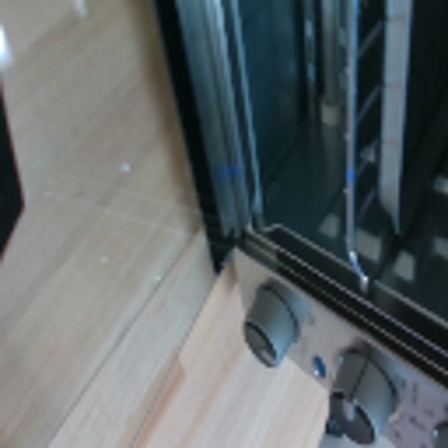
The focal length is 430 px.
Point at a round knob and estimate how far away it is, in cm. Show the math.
Position in the image: (271, 320)
Opposite edges: (250, 313), (294, 335)
Size in the image = √((294 - 250)² + (335 - 313)²) = 49 px
Actual size ≈ 3.0 cm
Distance from the camera = focal length · actual size / size in the image = 430 · 3.0 / 49 = 26.3 cm
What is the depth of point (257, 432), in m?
0.445
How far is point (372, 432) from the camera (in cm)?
24.1
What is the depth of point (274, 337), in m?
0.276
